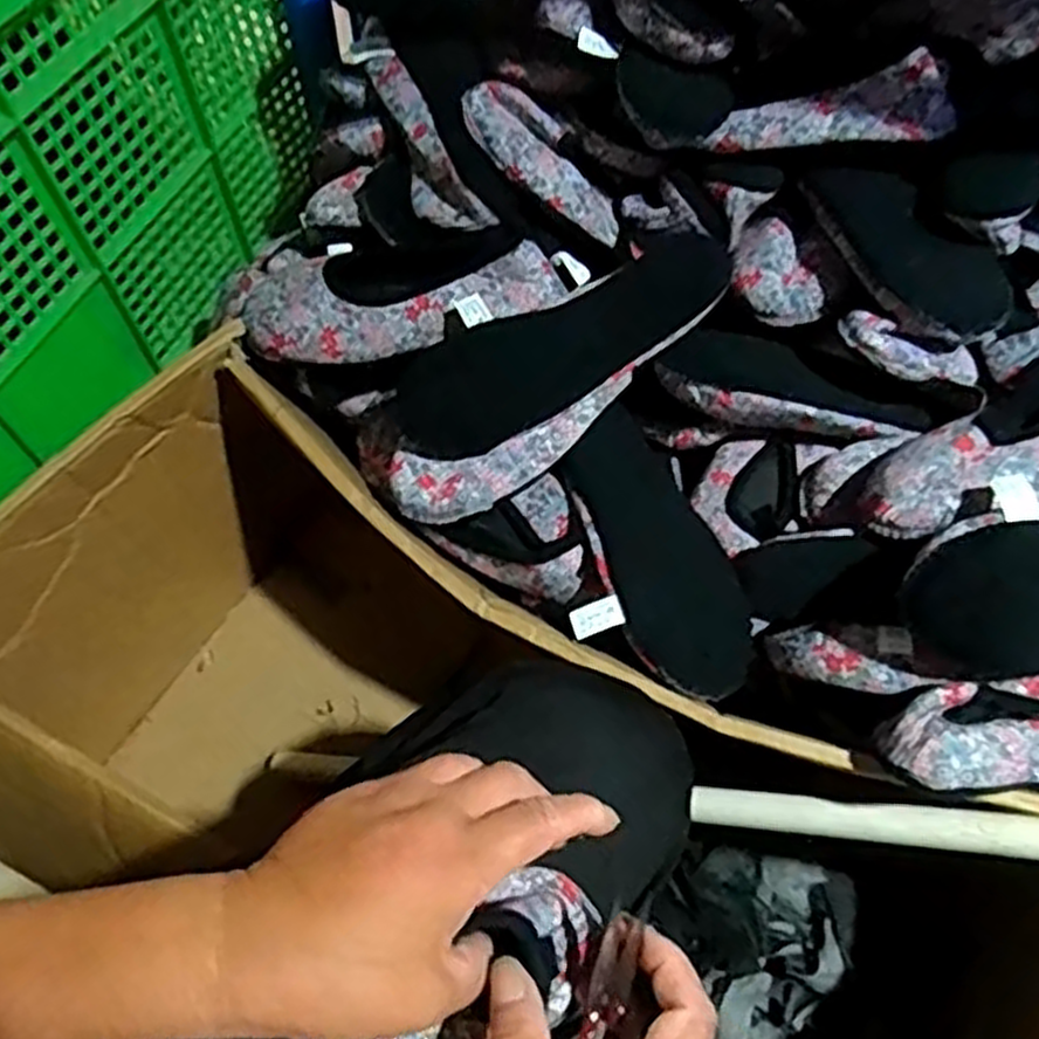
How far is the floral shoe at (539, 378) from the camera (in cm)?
67.4
